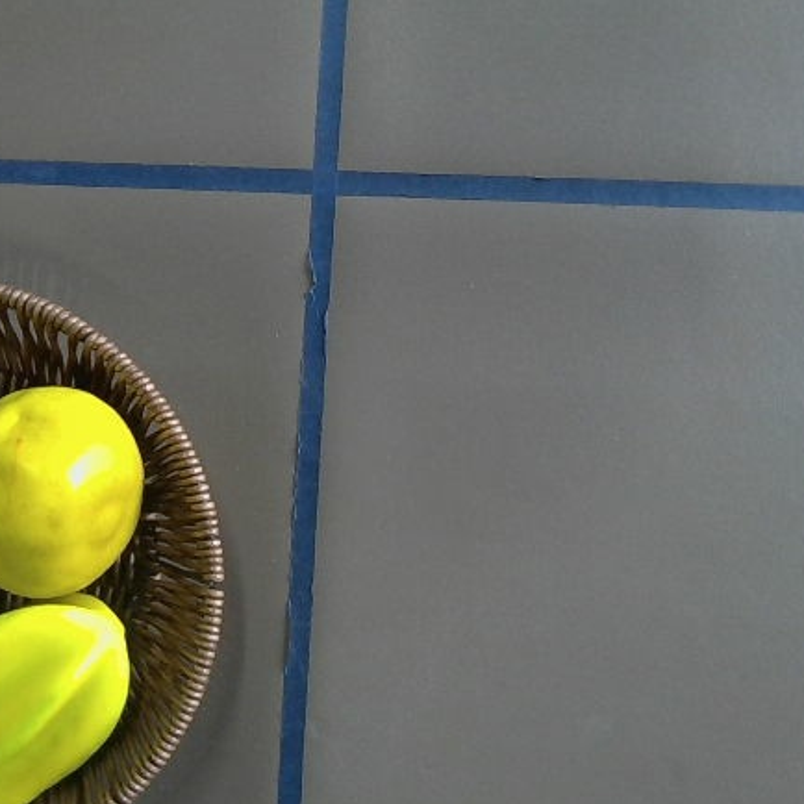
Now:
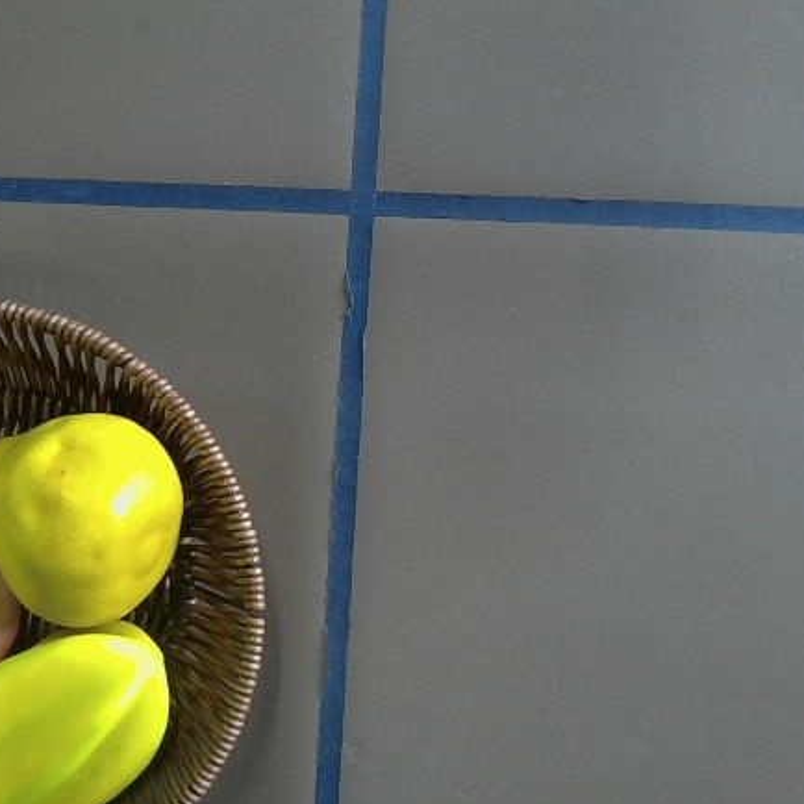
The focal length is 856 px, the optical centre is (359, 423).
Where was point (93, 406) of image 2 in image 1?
[58, 383]
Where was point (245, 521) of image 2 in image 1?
[204, 493]
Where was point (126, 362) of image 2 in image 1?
[86, 336]
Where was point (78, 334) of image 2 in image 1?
[39, 309]
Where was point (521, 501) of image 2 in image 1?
[482, 477]
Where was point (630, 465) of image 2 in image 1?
[590, 442]
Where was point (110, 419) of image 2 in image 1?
[69, 392]
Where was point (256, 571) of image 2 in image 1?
[214, 543]
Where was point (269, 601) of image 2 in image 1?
[230, 574]
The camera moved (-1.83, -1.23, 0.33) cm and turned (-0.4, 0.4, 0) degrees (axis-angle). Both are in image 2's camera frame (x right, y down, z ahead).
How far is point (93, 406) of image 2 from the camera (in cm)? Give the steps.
Match in image 1: (58, 383)
Lens distortion: small
With the camera's turn undone = (58, 383) rotated by (0.4, -0.4, 0) degrees = (51, 377)
Shift in x = 51 - 93 = -42 px
Pixels from centre = 51 - 359 = -308 px
Depth = (focal length · move right - pixels from centre · move ahead) / shift = (856 · (-1.83) - (-308) · 0.33) / (-42) = (-1566.48 - (-101.64)) / (-42) = -1464.84 / (-42) = 34.9 cm
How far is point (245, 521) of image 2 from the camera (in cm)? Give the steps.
Match in image 1: (204, 493)
Lens distortion: small
With the camera's turn undone = (204, 493) rotated by (0.4, -0.4, 0) degrees = (198, 487)
Shift in x = 198 - 245 = -47 px
Pixels from centre = 198 - 359 = -161 px
Depth = (focal length · move right - pixels from centre · move ahead) / shift = (856 · (-1.83) - (-161) · 0.33) / (-47) = (-1566.48 - (-53.13)) / (-47) = -1513.35 / (-47) = 32.2 cm
